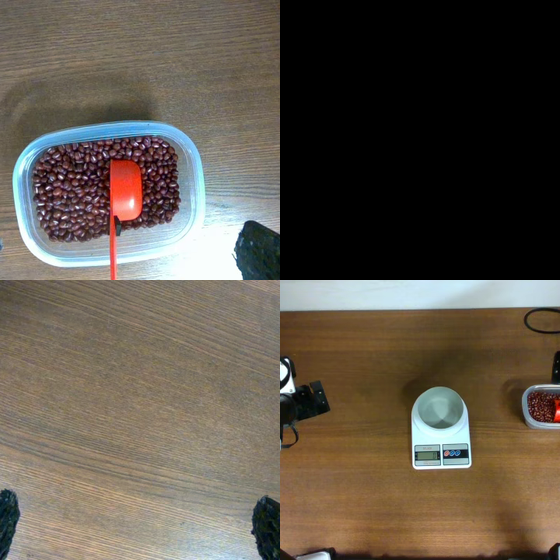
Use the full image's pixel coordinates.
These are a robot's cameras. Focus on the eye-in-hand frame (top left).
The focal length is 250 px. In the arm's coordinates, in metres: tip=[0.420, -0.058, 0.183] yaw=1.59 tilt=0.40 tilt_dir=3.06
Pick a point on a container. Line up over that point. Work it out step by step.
Container: pixel (186, 225)
Spot straight below the gripper: (115, 175)
Offset right in the image: about 0.064 m
Offset up in the image: about -0.048 m
Image right, in the arm's axes = (cos(yaw), sin(yaw)) = (cos(1.59), sin(1.59)) = (-0.019, 1.000)
Image up, in the arm's axes = (-sin(yaw), cos(yaw)) = (-1.000, -0.019)
Move = offset right * image right + offset up * image up = 0.064 * (-0.019, 1.000) + (-0.048) * (-1.000, -0.019) = (0.047, 0.065) m
Target = tip + move = (0.420, -0.058) + (0.047, 0.065) = (0.467, 0.007) m
Distance to move = sqrt(0.047^2 + 0.065^2) = 0.080 m
Lined up to begin with (within 0.02 m)? 0.080 >= 0.02, so no
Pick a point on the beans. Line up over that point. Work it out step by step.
Beans: pixel (68, 194)
Spot straight below the gripper: (115, 175)
Offset right in the image: about -0.042 m
Offset up in the image: about -0.018 m
Image right, in the arm's axes = (cos(yaw), sin(yaw)) = (cos(1.59), sin(1.59)) = (-0.019, 1.000)
Image up, in the arm's axes = (-sin(yaw), cos(yaw)) = (-1.000, -0.019)
Move = offset right * image right + offset up * image up = -0.042 * (-0.019, 1.000) + (-0.018) * (-1.000, -0.019) = (0.019, -0.042) m
Target = tip + move = (0.420, -0.058) + (0.019, -0.042) = (0.439, -0.100) m
Distance to move = sqrt(0.019^2 + (-0.042)^2) = 0.046 m
Lined up to begin with (within 0.02 m)? 0.046 >= 0.02, so no
